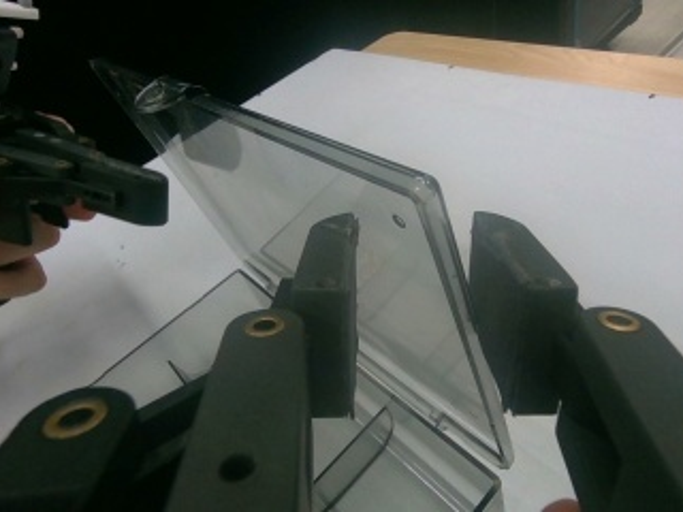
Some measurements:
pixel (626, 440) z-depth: 2.1 in
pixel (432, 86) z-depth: 18.0 in
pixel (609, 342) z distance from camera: 2.5 in
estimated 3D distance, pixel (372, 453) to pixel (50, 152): 8.4 in
